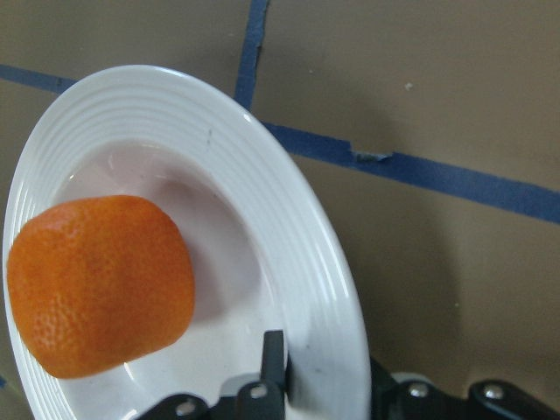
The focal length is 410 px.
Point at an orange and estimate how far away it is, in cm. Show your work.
Location: (101, 282)
Edge pixels: (73, 201), (126, 361)
Size in the image = √((126 - 73)² + (361 - 201)²) = 169 px
Real size ≈ 6.5 cm
Distance from the camera = focal length × real size / size in the image = 410 × 6.5 / 169 = 15.8 cm
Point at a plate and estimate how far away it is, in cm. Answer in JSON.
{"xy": [149, 131], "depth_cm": 15.7}
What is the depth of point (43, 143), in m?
0.19
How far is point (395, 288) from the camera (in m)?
0.15
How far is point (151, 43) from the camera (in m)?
0.20
